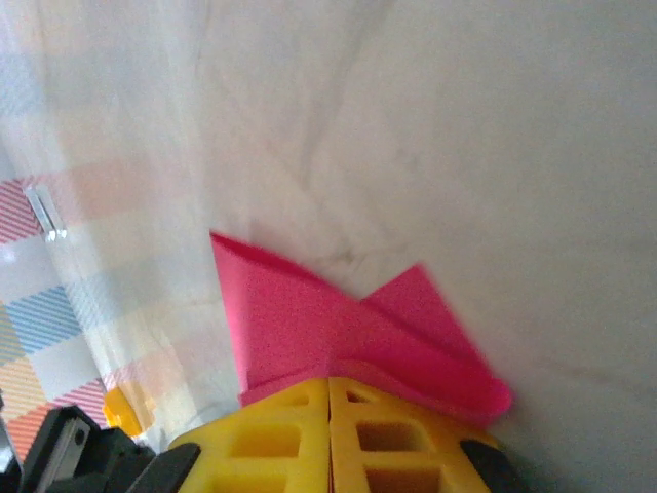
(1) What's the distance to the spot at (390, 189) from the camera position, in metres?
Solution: approximately 0.063 m
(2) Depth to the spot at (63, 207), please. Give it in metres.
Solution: approximately 0.326 m
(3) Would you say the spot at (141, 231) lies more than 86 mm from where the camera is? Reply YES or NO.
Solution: YES
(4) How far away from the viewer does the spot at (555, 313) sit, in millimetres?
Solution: approximately 50 mm
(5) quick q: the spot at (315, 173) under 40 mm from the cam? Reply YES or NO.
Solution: NO
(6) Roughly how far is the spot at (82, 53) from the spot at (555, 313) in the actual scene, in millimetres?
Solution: approximately 182 mm
